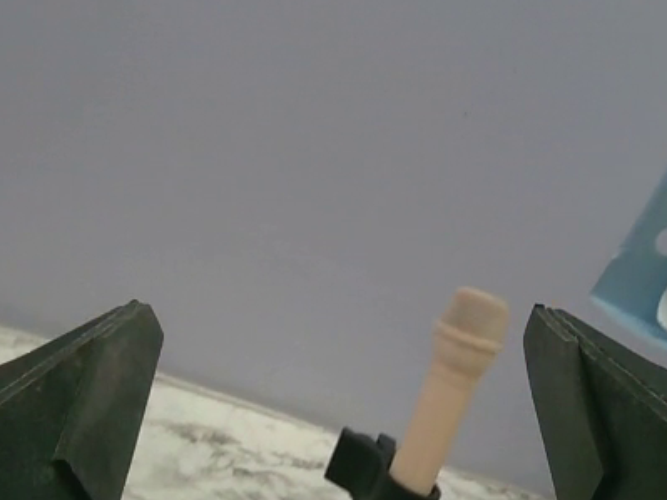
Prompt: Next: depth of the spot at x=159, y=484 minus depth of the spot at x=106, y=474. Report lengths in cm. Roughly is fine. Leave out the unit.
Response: 61

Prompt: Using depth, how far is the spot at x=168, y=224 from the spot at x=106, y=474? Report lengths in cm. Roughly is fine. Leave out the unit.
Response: 71

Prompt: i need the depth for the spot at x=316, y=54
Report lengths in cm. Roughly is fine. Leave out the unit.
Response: 75

